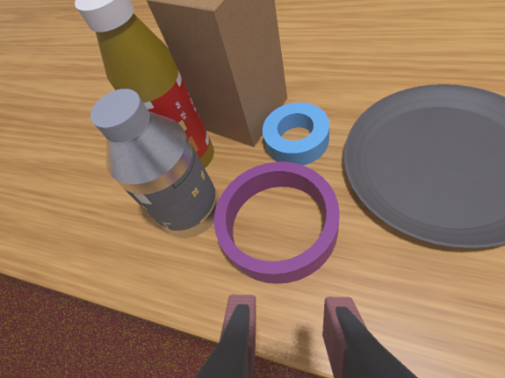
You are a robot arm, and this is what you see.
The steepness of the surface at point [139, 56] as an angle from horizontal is 70°.
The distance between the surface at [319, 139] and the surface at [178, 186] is 128 mm.
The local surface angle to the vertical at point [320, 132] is 90°.
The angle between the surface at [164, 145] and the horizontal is 58°.
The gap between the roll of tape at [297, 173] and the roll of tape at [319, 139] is 13 mm.
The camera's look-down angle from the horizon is 56°.
